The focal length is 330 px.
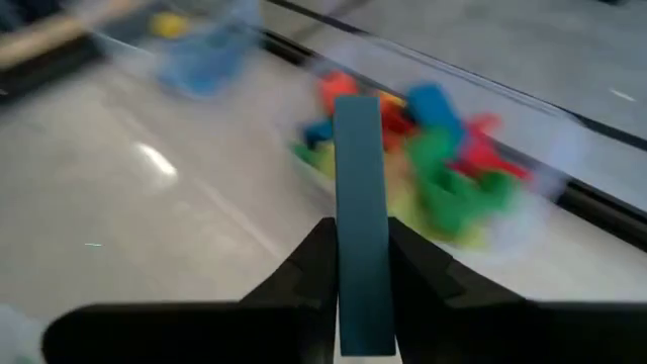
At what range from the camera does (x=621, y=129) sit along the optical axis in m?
1.382

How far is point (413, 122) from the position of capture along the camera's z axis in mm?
259

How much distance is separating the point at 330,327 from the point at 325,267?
1.8cm

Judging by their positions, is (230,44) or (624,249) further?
(230,44)

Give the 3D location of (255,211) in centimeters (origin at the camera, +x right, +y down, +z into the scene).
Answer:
(-5.9, 2.6, 29.3)

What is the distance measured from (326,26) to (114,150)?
1888 millimetres

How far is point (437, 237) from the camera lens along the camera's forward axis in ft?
0.658

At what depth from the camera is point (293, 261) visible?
7.4 centimetres

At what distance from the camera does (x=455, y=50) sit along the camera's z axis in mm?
1772

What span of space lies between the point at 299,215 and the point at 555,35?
7.049 ft

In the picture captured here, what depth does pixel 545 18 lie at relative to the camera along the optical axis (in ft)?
6.190

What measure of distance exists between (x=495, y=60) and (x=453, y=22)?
39.9 cm

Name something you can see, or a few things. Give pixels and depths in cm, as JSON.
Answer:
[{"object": "long teal block", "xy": [361, 218], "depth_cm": 9.1}]

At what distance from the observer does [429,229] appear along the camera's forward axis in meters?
0.202

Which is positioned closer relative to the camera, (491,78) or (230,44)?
(230,44)

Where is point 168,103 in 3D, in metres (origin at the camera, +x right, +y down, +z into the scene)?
(-0.182, -0.093, 0.390)

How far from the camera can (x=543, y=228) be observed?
0.265 metres
